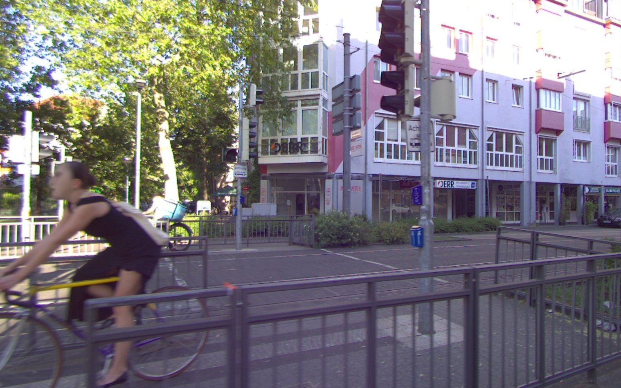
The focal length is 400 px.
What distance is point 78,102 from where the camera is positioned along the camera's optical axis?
1532 centimetres

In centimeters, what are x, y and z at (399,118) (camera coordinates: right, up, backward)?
(93, 76, -413)

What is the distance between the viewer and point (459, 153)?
24.8m

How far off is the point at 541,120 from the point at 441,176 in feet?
26.2

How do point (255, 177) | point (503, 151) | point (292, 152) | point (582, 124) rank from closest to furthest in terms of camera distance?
1. point (292, 152)
2. point (255, 177)
3. point (503, 151)
4. point (582, 124)

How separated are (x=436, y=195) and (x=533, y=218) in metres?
6.86

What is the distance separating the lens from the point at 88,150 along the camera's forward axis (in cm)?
2528

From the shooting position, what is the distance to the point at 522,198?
27188mm

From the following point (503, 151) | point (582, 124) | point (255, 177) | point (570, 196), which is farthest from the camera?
point (570, 196)

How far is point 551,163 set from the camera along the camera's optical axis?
28730 mm

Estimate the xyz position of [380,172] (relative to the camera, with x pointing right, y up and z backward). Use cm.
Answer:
(430, 126, -2435)

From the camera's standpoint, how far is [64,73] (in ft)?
49.1

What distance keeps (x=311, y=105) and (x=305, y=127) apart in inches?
43.3

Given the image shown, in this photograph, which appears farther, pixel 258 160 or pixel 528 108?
pixel 528 108

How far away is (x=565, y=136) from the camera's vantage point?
2919 centimetres

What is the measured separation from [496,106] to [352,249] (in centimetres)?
2033

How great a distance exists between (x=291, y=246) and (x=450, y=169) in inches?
642

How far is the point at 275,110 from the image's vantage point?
19803mm

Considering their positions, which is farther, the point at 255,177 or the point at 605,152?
the point at 605,152

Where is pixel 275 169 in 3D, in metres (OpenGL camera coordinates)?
(-1.86, 1.32, -22.45)

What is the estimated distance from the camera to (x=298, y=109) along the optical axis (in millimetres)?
20947

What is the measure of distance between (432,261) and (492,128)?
20.6 m
